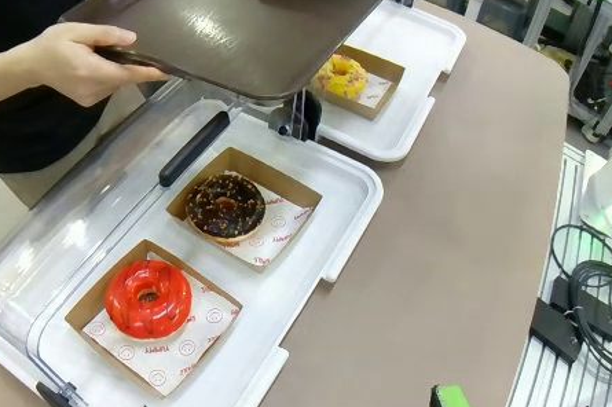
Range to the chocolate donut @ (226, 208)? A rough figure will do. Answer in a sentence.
The chocolate donut @ (226, 208) appears at a camera distance of 58 centimeters.
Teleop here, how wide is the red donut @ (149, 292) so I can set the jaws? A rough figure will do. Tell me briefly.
The red donut @ (149, 292) has a width of 9 centimeters.
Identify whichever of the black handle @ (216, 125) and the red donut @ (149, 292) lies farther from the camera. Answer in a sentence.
Depth comparison of the black handle @ (216, 125) and the red donut @ (149, 292): the farther is the red donut.
